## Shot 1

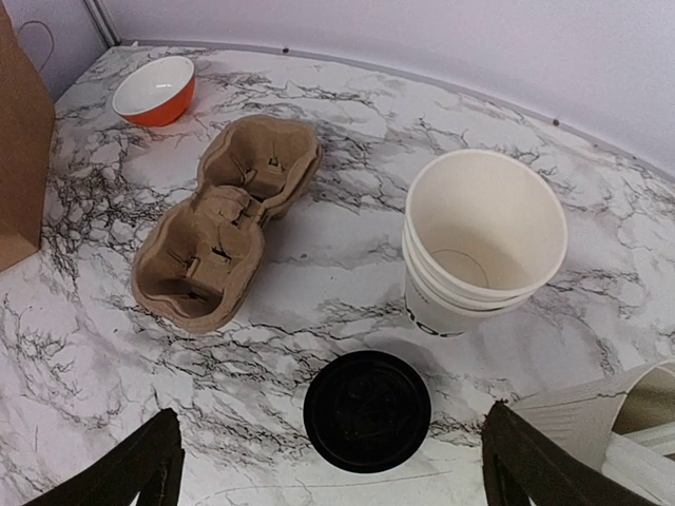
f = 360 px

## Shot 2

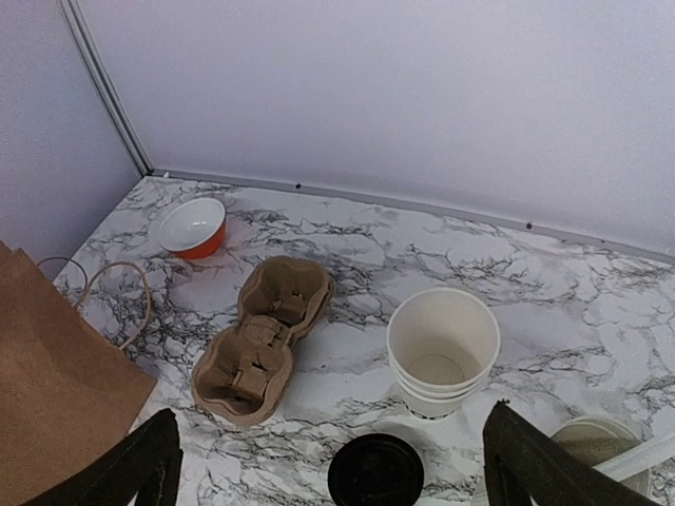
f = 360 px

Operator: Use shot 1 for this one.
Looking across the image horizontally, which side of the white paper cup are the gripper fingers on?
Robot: Left.
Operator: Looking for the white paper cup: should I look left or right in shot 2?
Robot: Right.
